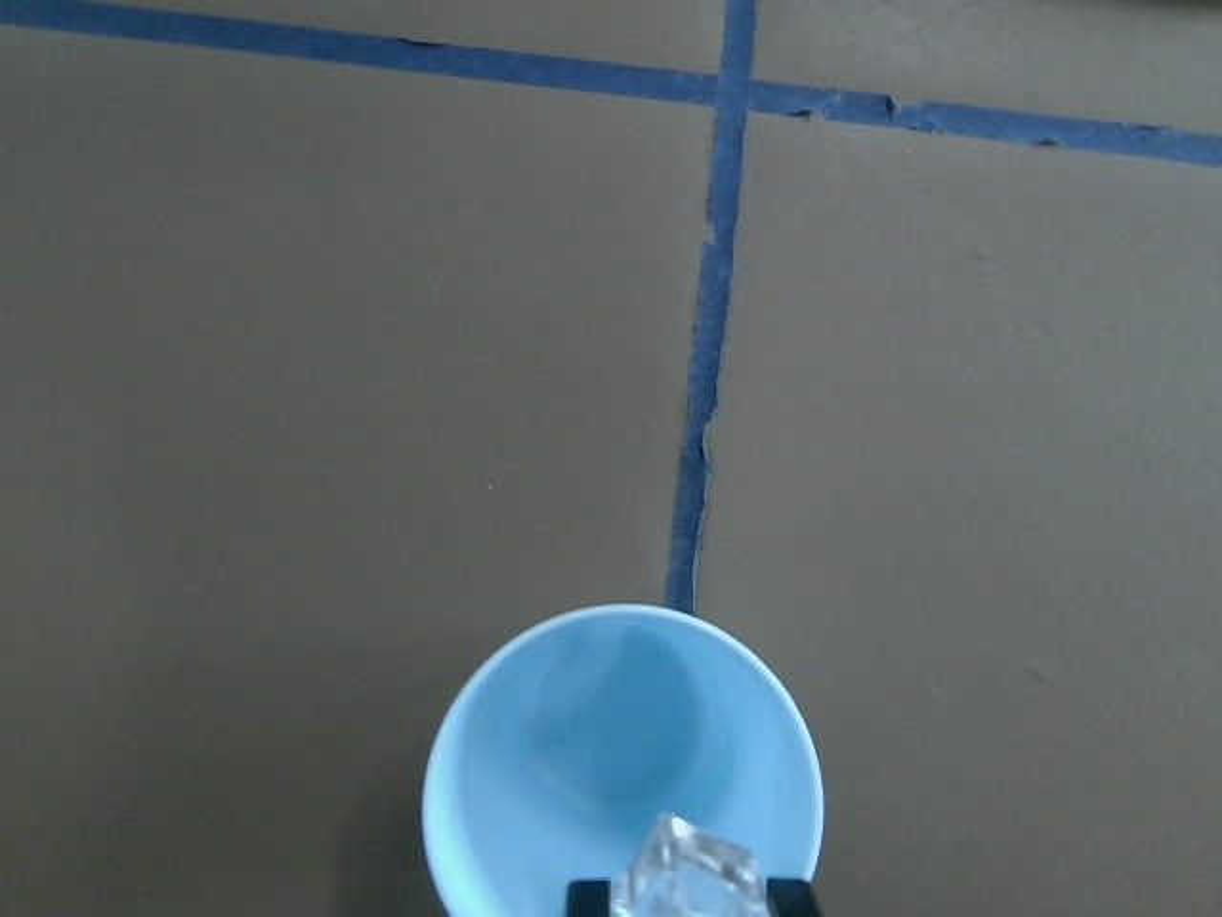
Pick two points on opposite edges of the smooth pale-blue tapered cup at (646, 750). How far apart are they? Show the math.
Real span ≈ 7.4 cm
Endpoints: (427, 784), (804, 726)
Apparent span = √((804 - 427)² + (784 - 726)²) = 381 px
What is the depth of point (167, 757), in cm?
24.7
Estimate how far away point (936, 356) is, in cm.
26.3
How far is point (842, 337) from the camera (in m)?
0.262
